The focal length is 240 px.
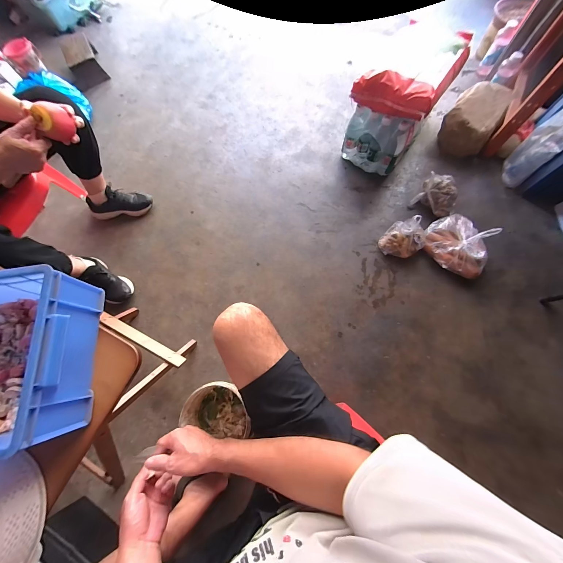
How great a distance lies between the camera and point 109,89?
1.48m

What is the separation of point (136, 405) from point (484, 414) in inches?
48.39

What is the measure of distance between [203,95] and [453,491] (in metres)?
1.85

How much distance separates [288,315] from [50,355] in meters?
0.67

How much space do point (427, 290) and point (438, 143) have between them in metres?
0.79

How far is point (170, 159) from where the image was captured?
1206mm

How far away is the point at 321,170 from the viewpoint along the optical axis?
116.2cm

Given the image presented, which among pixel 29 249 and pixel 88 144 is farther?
pixel 88 144

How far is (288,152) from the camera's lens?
3.938ft

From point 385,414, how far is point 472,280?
2.066ft

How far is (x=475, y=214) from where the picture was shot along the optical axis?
1.09 meters

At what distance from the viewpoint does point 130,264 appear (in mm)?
1037

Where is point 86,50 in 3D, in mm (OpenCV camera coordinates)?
(-1208, -1430, 1469)

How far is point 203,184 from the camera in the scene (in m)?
1.16

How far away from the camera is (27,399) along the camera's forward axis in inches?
12.63

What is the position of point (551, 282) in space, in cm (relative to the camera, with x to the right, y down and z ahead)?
(109.6, 0.4, 96.1)

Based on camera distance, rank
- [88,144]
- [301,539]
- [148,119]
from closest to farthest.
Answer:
[301,539]
[88,144]
[148,119]

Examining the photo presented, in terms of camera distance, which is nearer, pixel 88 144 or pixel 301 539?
pixel 301 539

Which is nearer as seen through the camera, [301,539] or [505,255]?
[301,539]

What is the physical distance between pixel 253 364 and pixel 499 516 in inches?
12.61

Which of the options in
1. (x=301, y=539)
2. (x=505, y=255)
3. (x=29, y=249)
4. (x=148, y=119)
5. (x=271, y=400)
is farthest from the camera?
(x=148, y=119)

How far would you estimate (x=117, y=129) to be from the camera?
138.7 centimetres

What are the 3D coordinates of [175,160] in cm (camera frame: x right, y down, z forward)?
(-53.8, -61.4, 120.2)
